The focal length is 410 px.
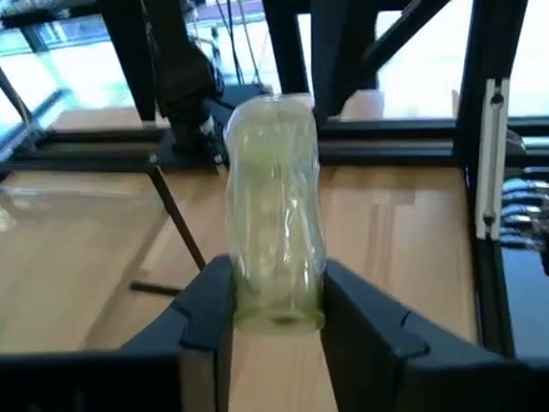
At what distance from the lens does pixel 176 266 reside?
0.454m

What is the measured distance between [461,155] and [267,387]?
1.080ft

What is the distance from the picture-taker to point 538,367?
0.036 m

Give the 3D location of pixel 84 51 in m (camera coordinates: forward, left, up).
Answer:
(3.724, 1.817, 1.471)

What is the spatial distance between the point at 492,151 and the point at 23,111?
3.273 meters

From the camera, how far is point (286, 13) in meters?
0.917

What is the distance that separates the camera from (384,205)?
46.8 centimetres

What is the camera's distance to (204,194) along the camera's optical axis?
537 mm

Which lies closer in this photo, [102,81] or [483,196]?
[483,196]

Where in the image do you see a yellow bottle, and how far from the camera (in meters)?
(273, 207), 0.104 meters

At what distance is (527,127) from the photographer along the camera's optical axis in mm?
483

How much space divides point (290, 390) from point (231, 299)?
0.294m

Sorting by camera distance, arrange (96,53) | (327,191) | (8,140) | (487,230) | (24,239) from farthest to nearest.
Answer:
(96,53) > (8,140) > (327,191) > (487,230) > (24,239)

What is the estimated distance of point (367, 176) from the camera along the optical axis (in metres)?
0.505

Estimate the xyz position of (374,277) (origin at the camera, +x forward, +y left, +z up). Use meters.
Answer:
(0.403, -0.098, -0.070)

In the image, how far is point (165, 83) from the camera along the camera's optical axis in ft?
1.592

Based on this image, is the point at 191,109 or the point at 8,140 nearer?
the point at 191,109

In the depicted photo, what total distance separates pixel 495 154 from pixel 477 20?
4.91 inches
